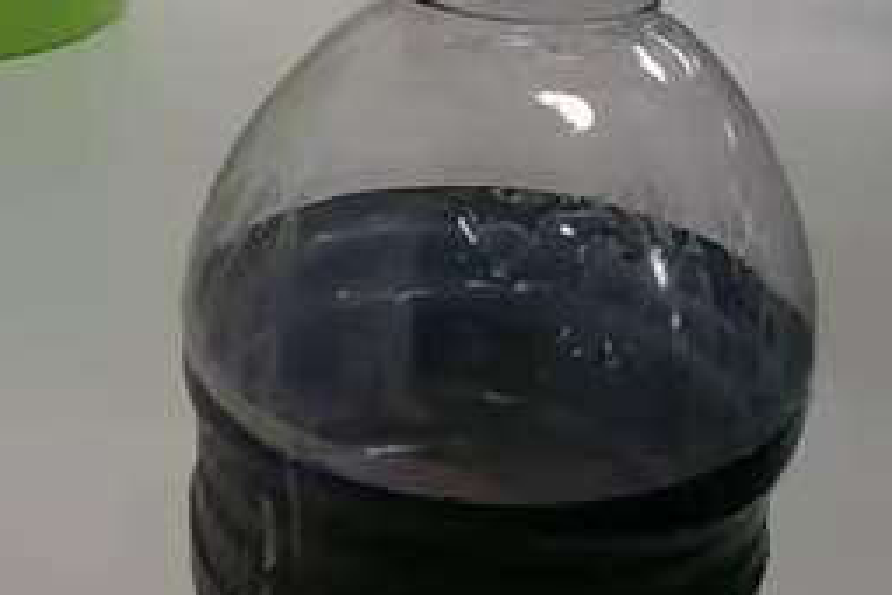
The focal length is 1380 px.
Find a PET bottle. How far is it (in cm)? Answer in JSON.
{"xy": [498, 460], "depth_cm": 12.8}
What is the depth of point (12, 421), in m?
0.350
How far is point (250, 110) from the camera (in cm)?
52.1
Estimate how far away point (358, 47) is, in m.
0.137
